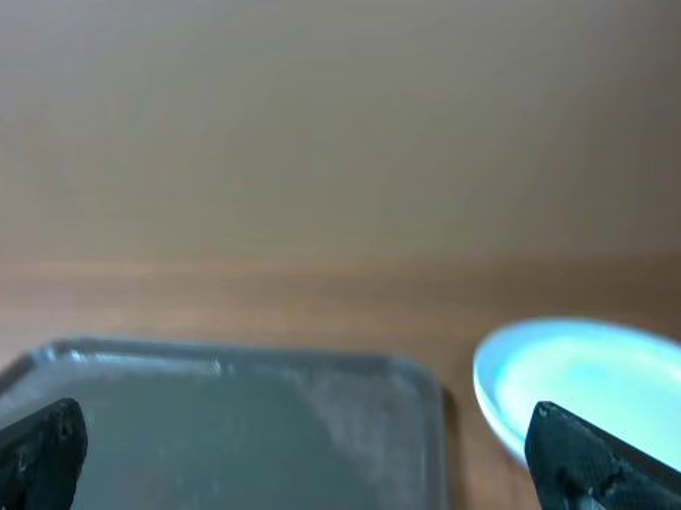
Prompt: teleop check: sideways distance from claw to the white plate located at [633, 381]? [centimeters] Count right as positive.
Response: +25.8

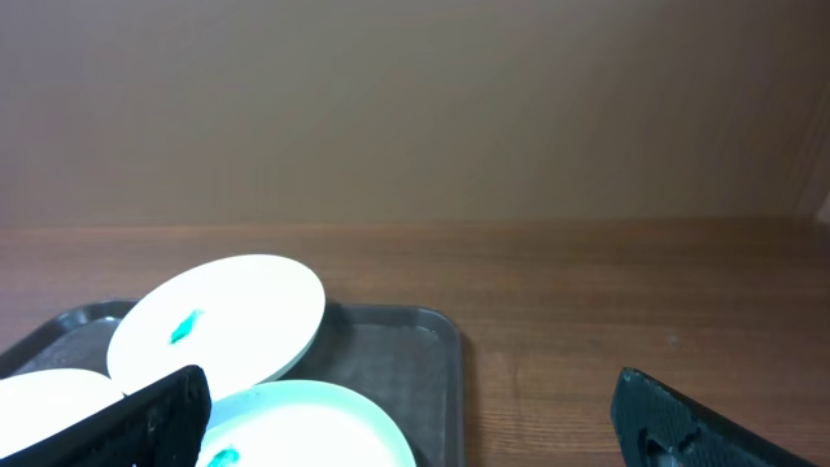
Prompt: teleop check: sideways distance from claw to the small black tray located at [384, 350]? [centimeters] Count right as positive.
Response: -2.5

